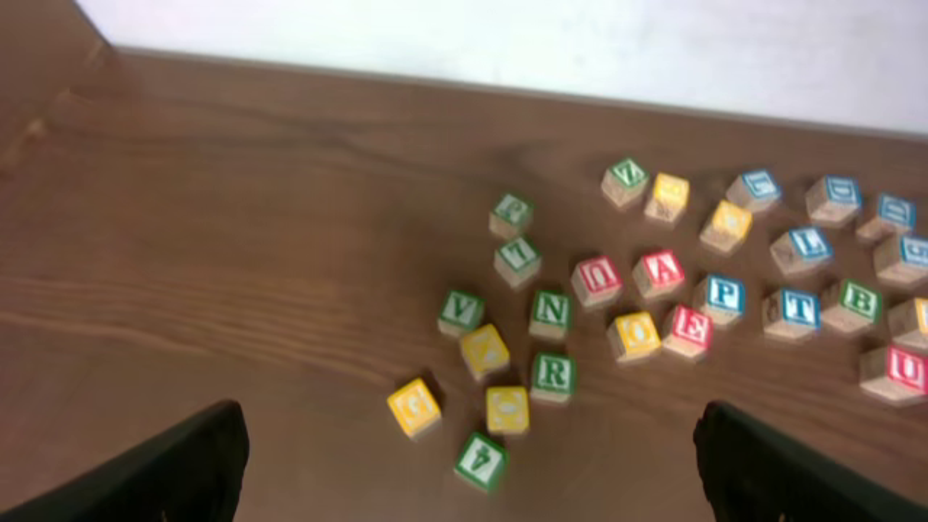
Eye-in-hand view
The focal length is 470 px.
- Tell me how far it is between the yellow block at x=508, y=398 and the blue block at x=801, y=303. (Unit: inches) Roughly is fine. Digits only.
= 10
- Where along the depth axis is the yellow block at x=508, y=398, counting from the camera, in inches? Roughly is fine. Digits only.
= 14
